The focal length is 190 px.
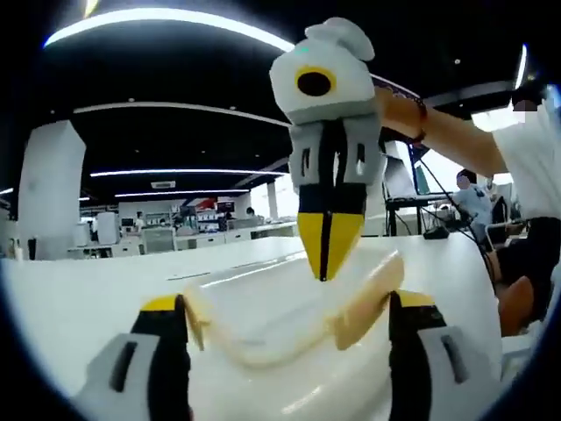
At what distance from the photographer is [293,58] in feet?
0.319

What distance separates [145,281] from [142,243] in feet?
6.439

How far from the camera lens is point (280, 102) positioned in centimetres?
12.8

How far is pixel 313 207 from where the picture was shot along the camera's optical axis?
130mm

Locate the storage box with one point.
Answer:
(263, 319)

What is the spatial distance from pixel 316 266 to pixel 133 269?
666 millimetres

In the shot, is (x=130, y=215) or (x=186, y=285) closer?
(x=186, y=285)

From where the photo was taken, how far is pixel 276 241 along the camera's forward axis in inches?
39.15

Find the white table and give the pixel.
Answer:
(79, 298)

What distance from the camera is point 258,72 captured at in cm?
205.8

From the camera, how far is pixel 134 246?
1.655 metres

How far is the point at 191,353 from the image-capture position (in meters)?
0.126

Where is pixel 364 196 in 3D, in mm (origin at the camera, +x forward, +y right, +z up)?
(116, 53, 9)

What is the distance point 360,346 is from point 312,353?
0.150 feet

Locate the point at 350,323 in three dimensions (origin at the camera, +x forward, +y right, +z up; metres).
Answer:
(0.082, 0.035, -0.061)

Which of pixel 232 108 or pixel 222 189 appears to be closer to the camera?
pixel 232 108

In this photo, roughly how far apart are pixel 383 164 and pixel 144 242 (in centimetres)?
243.2

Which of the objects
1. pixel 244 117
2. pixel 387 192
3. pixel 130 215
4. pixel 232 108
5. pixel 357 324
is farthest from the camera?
pixel 130 215

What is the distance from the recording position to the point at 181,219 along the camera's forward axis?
4.856 m
